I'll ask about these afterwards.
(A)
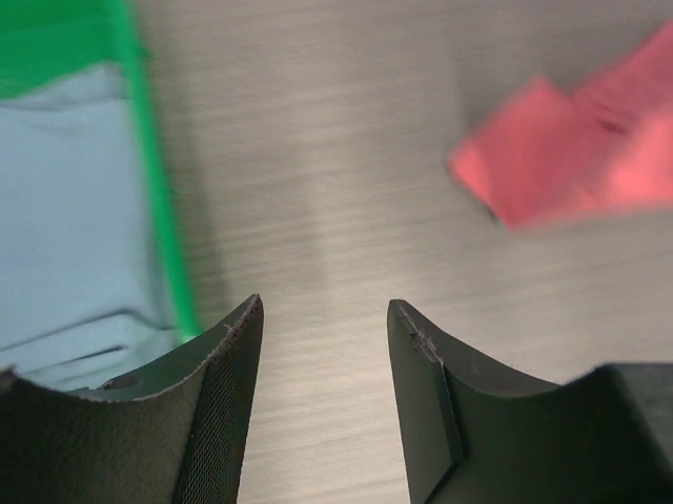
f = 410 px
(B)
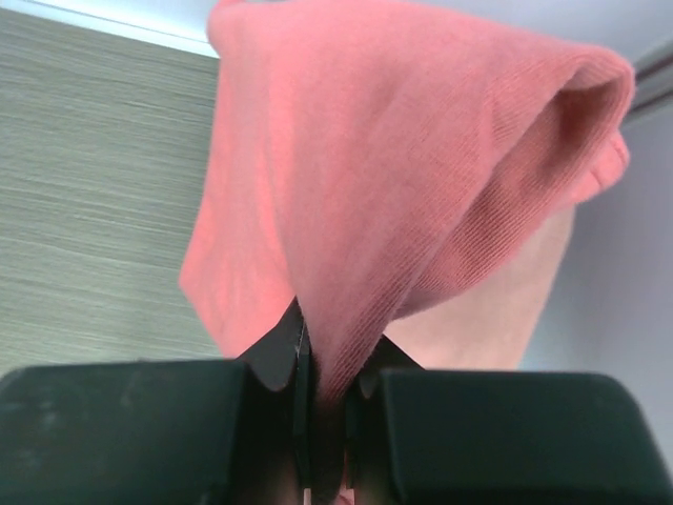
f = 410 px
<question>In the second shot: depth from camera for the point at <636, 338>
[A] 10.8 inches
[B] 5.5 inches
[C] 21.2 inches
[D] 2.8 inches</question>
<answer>[A] 10.8 inches</answer>
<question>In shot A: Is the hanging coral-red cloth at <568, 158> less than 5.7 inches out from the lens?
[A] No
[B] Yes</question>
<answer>[A] No</answer>
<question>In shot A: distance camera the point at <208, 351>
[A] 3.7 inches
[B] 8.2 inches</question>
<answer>[A] 3.7 inches</answer>
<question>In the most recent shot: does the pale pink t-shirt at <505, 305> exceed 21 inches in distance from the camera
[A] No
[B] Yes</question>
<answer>[A] No</answer>
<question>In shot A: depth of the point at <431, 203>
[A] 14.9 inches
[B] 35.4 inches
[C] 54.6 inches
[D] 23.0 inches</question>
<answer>[A] 14.9 inches</answer>
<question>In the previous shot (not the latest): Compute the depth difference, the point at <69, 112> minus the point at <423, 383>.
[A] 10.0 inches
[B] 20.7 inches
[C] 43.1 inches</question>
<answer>[A] 10.0 inches</answer>
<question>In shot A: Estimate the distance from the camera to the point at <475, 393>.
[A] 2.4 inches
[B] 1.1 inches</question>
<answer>[A] 2.4 inches</answer>
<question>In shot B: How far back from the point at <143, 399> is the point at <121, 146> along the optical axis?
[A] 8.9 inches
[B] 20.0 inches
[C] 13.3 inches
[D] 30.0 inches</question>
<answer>[C] 13.3 inches</answer>
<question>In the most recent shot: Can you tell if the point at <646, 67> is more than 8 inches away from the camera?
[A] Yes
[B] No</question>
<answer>[A] Yes</answer>
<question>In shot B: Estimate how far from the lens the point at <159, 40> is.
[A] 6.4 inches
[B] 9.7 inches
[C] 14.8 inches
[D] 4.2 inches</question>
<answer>[C] 14.8 inches</answer>
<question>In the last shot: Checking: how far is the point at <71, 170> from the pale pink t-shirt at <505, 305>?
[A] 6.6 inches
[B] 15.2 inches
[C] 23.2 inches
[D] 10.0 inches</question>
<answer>[B] 15.2 inches</answer>
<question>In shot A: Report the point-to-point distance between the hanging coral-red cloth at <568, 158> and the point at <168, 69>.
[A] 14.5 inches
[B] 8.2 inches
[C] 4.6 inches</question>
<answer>[A] 14.5 inches</answer>
